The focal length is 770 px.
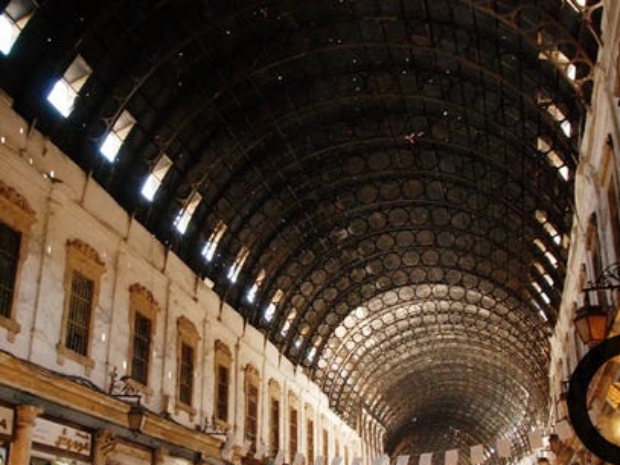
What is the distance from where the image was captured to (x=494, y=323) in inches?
1717

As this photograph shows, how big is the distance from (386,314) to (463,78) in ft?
75.0

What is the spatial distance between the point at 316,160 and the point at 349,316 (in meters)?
14.9

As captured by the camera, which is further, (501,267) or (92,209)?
(501,267)

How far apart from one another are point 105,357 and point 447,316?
29892 millimetres

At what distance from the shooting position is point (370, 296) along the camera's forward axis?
39.5 metres

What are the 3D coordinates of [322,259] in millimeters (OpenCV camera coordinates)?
(542, 1213, 33897)

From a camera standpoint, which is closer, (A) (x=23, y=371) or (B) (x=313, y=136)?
(A) (x=23, y=371)

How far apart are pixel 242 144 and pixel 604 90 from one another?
1194 cm

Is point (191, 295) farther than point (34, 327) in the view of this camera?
Yes

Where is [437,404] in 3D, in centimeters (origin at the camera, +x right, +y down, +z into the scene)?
(1119, 1504, 6686)

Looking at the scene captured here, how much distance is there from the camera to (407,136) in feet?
86.6

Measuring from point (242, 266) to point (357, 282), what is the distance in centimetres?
1022

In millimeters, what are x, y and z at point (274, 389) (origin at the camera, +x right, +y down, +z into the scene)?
(-1502, 6740, 32896)

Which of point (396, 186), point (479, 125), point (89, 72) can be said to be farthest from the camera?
point (396, 186)

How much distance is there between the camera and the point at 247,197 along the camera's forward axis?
26.5 metres

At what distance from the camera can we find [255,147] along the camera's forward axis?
2543cm

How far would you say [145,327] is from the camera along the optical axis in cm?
2125

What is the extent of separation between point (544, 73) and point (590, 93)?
271 cm

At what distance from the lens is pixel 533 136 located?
22.6 m

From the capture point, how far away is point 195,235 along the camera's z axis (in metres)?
25.3

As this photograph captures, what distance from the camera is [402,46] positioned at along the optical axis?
21.2 meters

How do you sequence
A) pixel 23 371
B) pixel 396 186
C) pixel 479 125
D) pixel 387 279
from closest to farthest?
1. pixel 23 371
2. pixel 479 125
3. pixel 396 186
4. pixel 387 279
